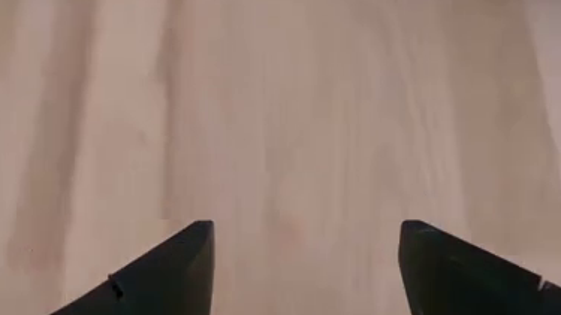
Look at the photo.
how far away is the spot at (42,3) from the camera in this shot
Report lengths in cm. 26.4
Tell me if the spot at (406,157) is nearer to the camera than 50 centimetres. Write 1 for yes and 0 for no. 1
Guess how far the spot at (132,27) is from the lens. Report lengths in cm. 26.0
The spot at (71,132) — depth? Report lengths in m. 0.240
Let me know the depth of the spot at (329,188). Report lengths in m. 0.232
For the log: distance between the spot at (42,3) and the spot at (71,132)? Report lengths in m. 0.082
